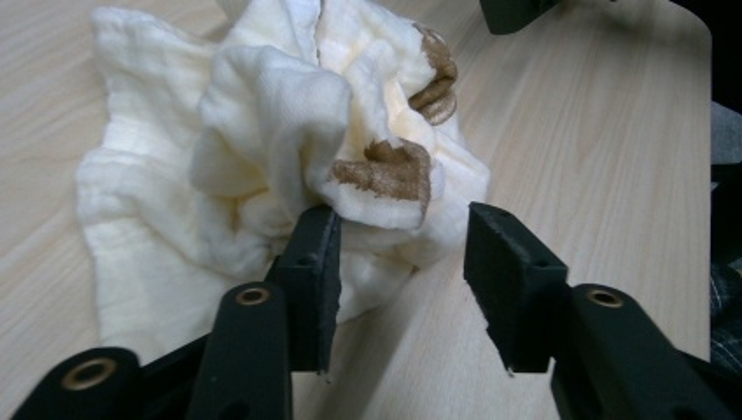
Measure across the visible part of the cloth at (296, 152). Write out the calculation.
Actual span ≈ 14.4 cm
Edges: (80, 193), (456, 123)
Span in the image = sqrt((456 - 80)^2 + (193 - 123)^2) = 382 px
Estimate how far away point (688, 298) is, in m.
0.16
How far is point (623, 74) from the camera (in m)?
0.23
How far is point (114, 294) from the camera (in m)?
0.12
